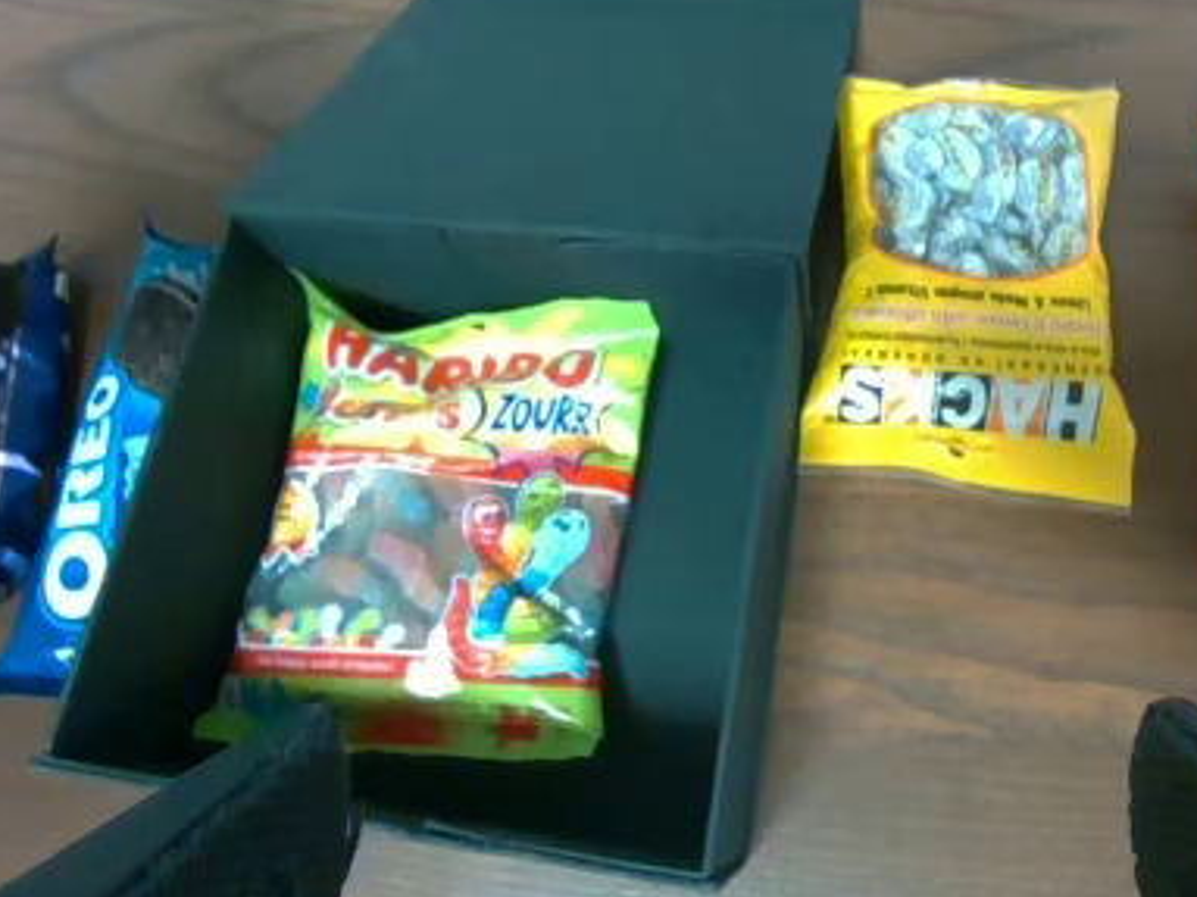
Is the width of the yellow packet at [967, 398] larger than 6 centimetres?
Yes
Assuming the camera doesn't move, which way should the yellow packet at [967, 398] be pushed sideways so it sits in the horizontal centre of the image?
Left
